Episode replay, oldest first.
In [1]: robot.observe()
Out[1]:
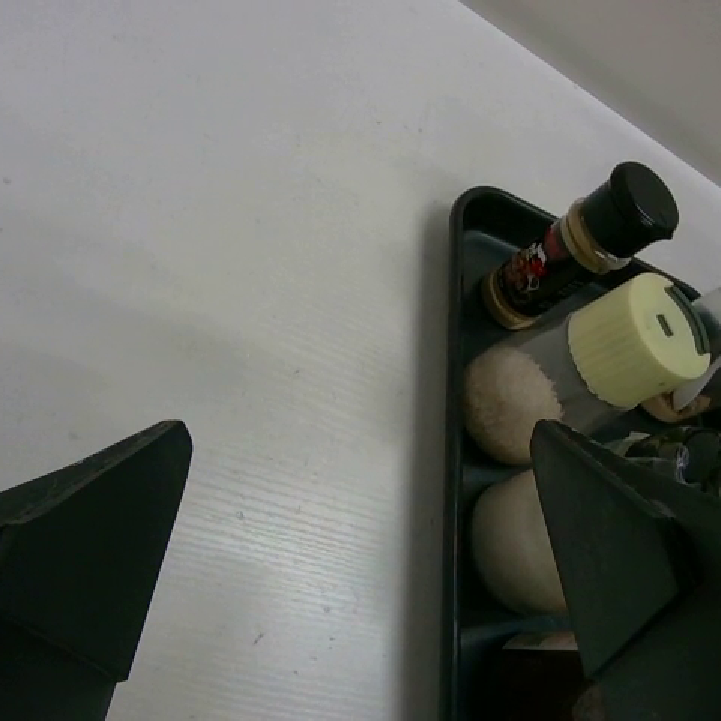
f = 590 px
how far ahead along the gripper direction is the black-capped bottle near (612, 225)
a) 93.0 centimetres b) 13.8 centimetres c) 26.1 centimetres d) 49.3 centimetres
b
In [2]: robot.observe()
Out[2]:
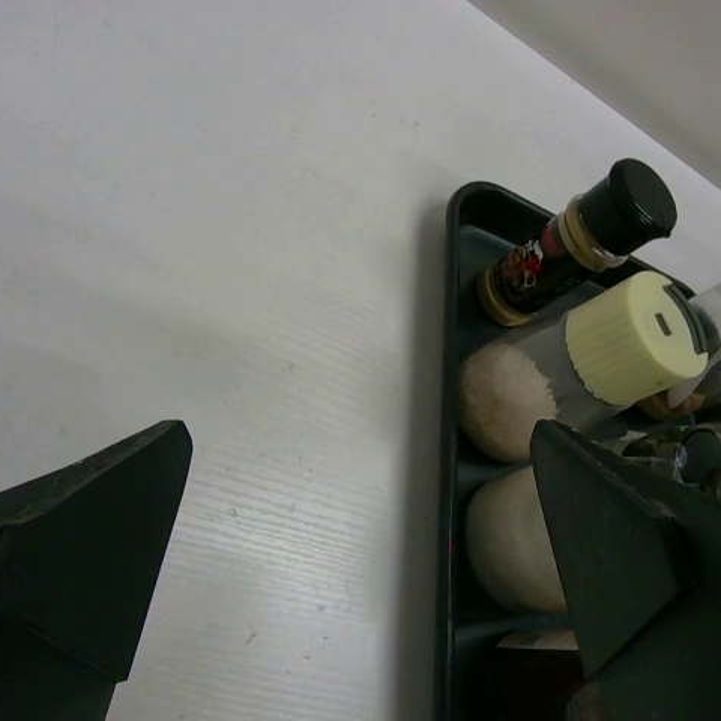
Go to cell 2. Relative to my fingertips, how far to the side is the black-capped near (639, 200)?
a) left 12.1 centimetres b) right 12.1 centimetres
b
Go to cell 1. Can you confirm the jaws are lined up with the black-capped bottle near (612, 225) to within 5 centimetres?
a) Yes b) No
b
